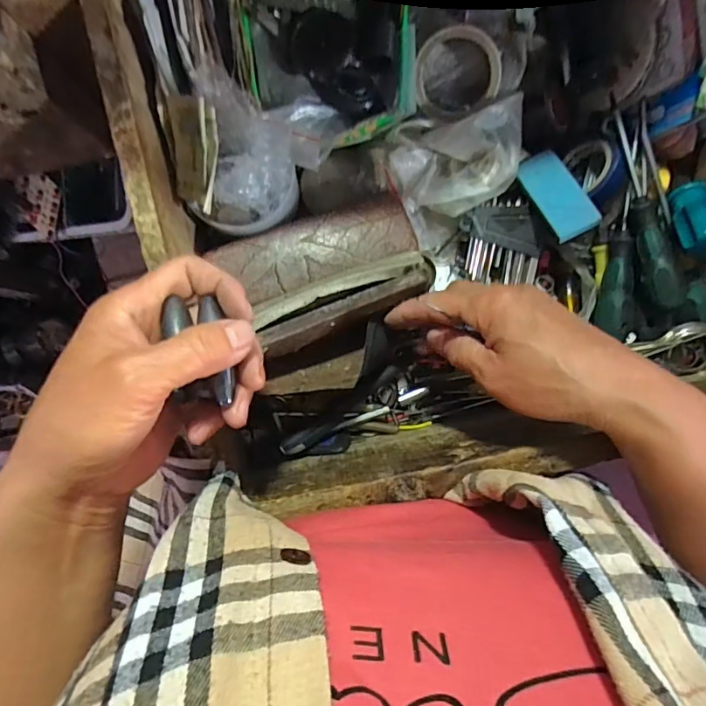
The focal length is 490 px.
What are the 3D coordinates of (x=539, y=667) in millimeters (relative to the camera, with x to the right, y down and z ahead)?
(63, 105, 166)

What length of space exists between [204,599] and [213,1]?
33.5 cm

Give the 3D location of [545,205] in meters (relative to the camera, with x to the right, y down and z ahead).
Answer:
(0.135, -0.103, 0.347)

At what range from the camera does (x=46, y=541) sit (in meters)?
0.218

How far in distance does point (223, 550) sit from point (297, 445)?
0.531 ft

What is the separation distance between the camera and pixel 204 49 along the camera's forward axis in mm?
311

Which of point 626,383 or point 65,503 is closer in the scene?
point 65,503

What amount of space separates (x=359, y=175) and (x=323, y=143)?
0.051m

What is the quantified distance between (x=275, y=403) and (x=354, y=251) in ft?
0.430

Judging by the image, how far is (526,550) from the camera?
21.7 cm

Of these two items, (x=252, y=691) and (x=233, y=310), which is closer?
(x=252, y=691)

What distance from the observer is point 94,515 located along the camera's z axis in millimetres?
230

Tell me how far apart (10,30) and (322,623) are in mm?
349

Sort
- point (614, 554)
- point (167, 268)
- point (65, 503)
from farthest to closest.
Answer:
point (167, 268)
point (65, 503)
point (614, 554)

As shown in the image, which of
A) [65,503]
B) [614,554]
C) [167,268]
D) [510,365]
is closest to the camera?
[614,554]

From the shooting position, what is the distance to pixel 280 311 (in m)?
0.309

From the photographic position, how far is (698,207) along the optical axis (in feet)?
1.106

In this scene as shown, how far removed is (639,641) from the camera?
16.0 cm

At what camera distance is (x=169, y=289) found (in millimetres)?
239

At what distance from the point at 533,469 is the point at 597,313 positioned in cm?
14.3

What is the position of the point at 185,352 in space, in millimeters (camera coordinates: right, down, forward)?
(-72, 0, 212)

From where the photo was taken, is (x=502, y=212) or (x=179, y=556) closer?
(x=179, y=556)

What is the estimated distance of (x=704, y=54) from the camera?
0.304 meters
